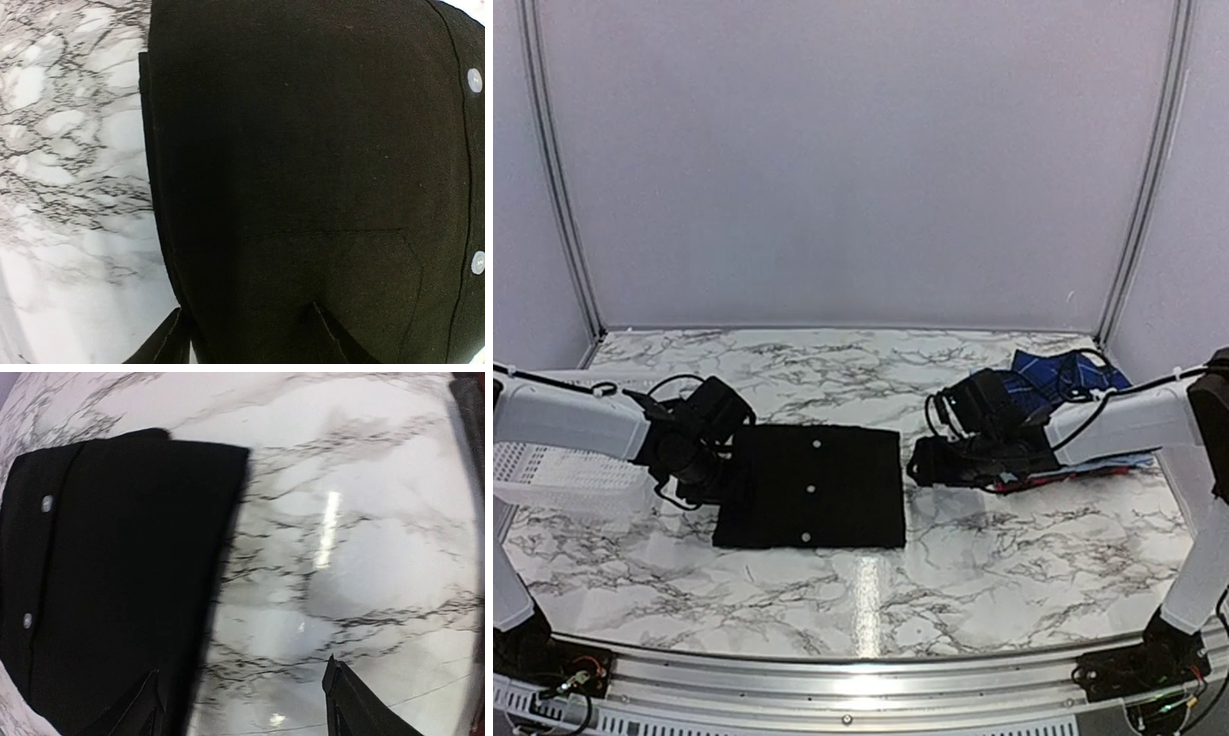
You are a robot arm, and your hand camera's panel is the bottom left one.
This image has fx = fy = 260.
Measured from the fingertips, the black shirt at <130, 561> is 9.0 centimeters away.
